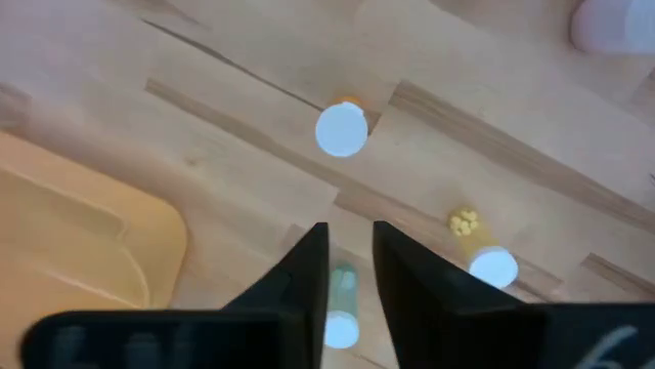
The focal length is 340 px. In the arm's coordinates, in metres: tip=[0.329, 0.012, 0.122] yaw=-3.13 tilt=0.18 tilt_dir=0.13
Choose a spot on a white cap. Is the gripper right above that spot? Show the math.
White cap: at (342, 128)
Where the gripper would land: (376, 137)
Gap right in the picture ≈ -0.016 m
Gap up in the picture ≈ 0.019 m
Picture right, in the arm's axes = (cos(yaw), sin(yaw)) = (cos(-3.13), sin(-3.13)) = (-1.000, -0.012)
Picture up, in the arm's axes = (-sin(yaw), cos(yaw)) = (0.012, -1.000)
Move = gap right · picture right + gap up · picture up = -0.016 · (-1.000, -0.012) + 0.019 · (0.012, -1.000) = (0.016, -0.019) m
Goal = tip + move = (0.329, 0.012) + (0.016, -0.019) = (0.345, -0.007) m
Length of the move = √(0.016² + (-0.019)²) = 0.025 m
Lined up (within 0.02 m)? 0.025 ≥ 0.02, so no
